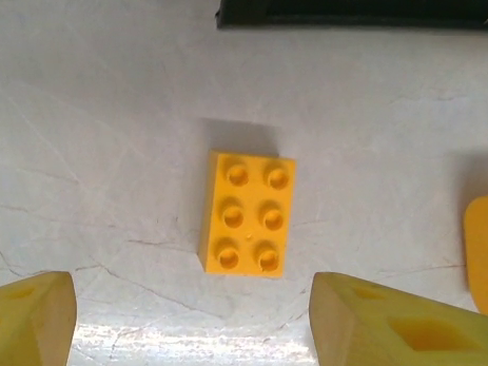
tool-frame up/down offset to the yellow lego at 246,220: down 3 cm
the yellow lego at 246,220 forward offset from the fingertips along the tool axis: 6 cm
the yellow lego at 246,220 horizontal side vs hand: right
